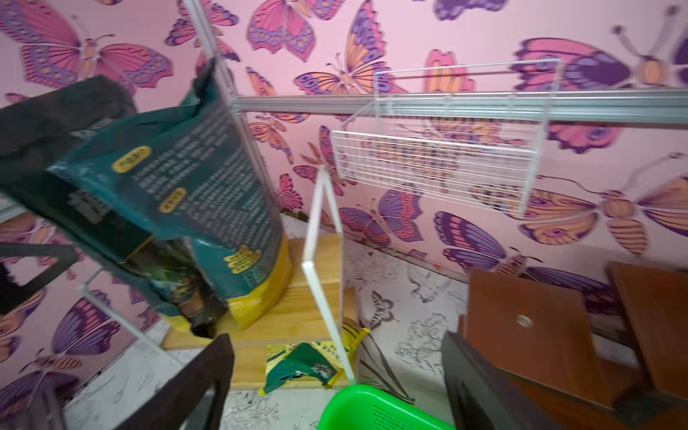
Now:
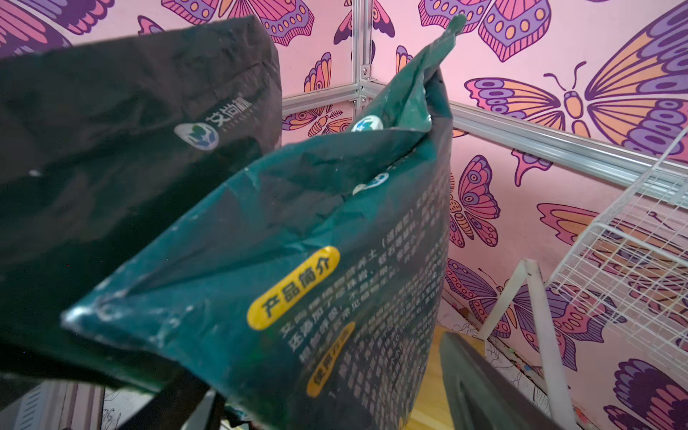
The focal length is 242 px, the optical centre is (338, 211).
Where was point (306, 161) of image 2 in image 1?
[134, 123]
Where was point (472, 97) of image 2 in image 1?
[301, 89]
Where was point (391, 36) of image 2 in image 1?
[239, 61]
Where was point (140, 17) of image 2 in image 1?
[9, 94]
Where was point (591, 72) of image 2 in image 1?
[343, 57]
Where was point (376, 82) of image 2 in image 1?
[242, 97]
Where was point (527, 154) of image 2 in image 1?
[342, 115]
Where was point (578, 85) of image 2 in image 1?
[342, 66]
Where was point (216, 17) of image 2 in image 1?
[81, 78]
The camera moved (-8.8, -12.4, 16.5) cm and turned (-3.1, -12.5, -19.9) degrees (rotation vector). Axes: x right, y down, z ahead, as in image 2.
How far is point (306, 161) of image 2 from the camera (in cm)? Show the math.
Same point in image 1: (134, 123)
Lens distortion: small
With the camera's turn undone = (134, 123) rotated by (3.1, 12.5, 19.9) degrees = (244, 71)
Disparity in y = 71 - 161 = -90 px
Pixels from centre = 71 - 211 = -140 px
Depth = (focal length · move down - pixels from centre · move ahead) / disparity = (242 · (-12.4) - (-140) · 16.5) / (-90) = (-3000.8 - (-2310)) / (-90) = -690.8 / (-90) = 7.7 cm
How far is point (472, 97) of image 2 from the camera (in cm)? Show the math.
Same point in image 1: (301, 89)
Lens distortion: small, but non-square pixels can throw off triangulation
Estimated depth ≈ 40.9 cm
